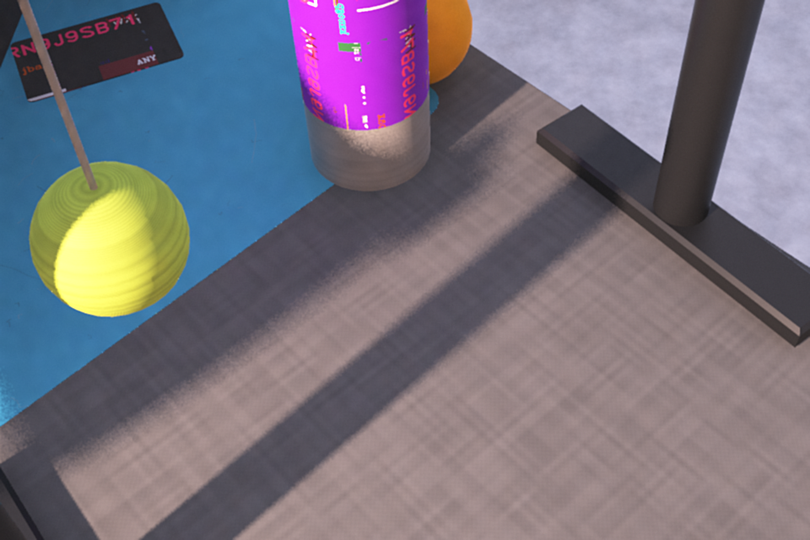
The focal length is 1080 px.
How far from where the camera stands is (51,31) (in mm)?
605

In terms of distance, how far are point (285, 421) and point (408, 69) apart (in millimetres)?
161

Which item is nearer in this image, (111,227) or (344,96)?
(111,227)

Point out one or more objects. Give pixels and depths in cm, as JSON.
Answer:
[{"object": "ball", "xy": [110, 240], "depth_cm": 25.8}]

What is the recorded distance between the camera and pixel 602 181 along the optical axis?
0.50 metres

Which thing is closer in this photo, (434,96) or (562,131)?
(562,131)

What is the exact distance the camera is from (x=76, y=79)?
1.894 ft

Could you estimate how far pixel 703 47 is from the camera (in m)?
0.41

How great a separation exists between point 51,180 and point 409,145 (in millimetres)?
179

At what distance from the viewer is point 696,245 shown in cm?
47.4

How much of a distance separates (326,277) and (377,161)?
0.06m

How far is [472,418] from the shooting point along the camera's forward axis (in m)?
0.44

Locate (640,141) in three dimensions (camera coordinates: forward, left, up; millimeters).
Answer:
(1835, -402, 220)

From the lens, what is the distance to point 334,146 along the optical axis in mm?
501

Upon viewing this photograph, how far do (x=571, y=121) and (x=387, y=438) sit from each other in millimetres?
191

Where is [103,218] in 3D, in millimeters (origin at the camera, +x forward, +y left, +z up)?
(258, 72, 12)

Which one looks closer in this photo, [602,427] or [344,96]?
[602,427]

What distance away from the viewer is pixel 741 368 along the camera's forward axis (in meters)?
0.45
